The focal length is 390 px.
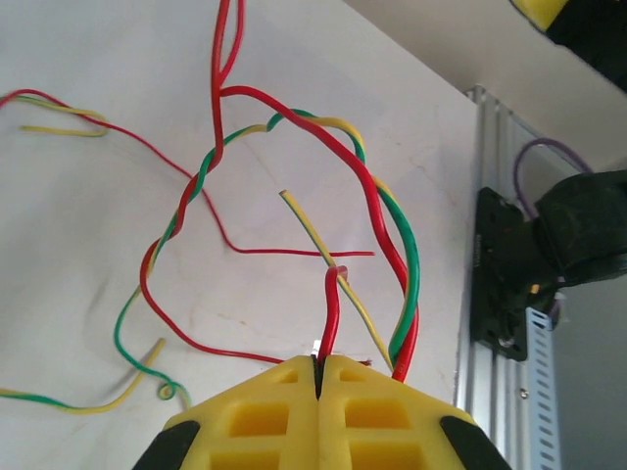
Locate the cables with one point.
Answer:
(329, 313)

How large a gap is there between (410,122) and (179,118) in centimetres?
27.1

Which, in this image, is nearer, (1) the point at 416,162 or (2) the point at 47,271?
(2) the point at 47,271

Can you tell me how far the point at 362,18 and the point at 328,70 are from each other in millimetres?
141

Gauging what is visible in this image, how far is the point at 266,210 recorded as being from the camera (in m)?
0.31

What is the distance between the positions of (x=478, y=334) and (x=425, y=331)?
0.198ft

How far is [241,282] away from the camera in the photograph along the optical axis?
27.6cm

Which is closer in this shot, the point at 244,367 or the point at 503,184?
the point at 244,367

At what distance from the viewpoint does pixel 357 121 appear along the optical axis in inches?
16.12

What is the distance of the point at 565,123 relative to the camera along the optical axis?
0.60 m

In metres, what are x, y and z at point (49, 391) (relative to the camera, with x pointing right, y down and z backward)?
(-0.139, 0.082, -0.201)

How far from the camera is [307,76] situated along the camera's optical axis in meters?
0.40

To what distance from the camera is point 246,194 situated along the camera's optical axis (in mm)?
308

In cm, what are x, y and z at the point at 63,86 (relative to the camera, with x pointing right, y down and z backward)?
(-17.8, -10.5, -27.0)

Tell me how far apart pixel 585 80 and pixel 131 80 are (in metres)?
0.59

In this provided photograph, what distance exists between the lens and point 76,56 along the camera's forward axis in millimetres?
284

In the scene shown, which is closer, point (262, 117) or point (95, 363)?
point (95, 363)

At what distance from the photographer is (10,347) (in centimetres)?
20.0
